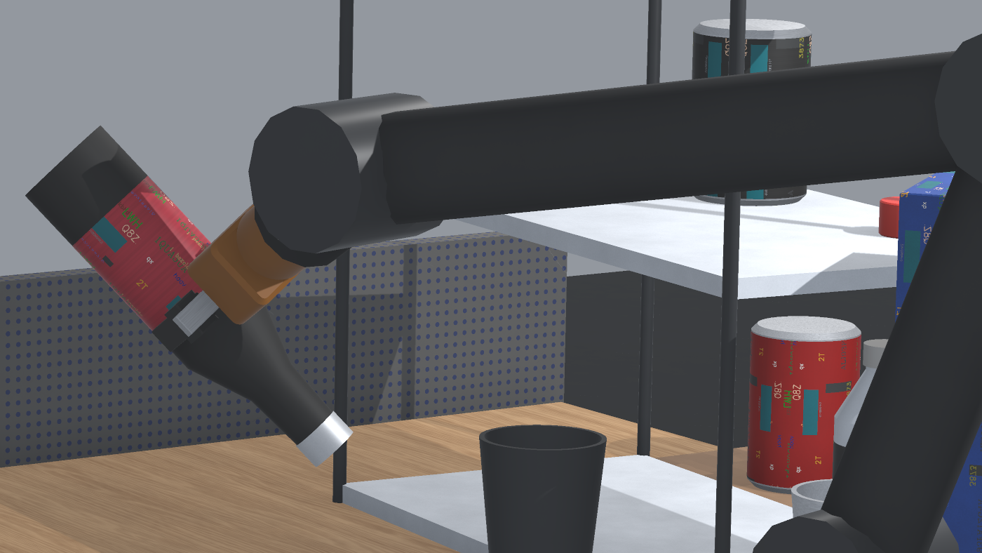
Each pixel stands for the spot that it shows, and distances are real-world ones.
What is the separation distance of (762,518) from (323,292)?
0.454 m

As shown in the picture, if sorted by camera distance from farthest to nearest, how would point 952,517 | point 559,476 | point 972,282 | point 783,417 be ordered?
point 783,417, point 559,476, point 952,517, point 972,282

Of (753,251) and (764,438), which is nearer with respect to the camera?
(753,251)

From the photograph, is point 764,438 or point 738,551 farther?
point 764,438

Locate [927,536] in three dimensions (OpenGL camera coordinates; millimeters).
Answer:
(226, -135, -2361)

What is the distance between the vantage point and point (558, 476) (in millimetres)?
2638

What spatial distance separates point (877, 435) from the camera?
2.337m

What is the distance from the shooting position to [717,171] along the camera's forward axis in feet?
7.694

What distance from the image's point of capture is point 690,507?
9.680ft

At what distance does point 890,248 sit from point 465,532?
1.171 feet

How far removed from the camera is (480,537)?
9.353 ft

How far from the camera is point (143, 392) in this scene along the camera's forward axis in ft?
10.379

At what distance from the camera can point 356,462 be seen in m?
3.133

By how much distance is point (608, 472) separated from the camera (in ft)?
10.020

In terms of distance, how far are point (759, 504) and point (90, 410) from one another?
487 mm

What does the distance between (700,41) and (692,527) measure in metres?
0.310

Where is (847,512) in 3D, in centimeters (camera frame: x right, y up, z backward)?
(18.4, -12.2, -235.4)

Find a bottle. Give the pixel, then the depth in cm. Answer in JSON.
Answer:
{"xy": [158, 277], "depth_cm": 262.6}
